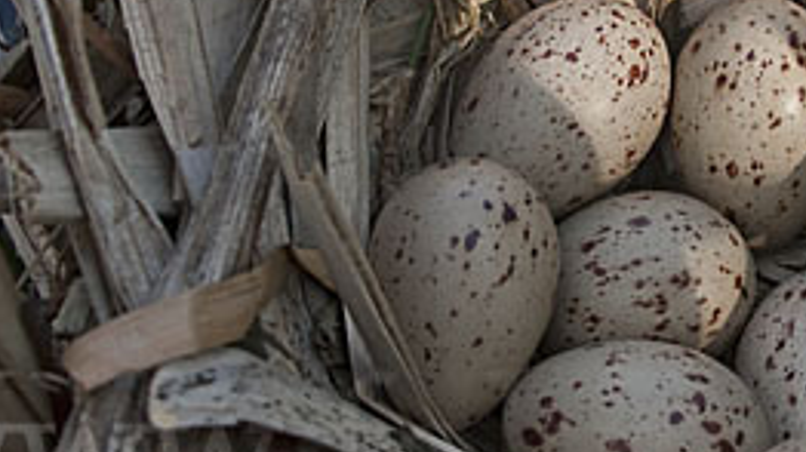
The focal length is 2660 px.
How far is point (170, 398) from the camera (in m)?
0.38
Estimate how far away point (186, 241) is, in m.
0.41
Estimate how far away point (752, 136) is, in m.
0.48
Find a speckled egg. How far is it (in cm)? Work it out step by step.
Pixel: (469, 278)
Edges: (459, 161), (478, 419)
Apparent span = √((478 − 459)² + (419 − 161)²) = 259 px
Physical span ≈ 4.4 cm
Depth = focal length × physical span / apparent span = 2660 × 4.4 / 259 = 45.2 cm
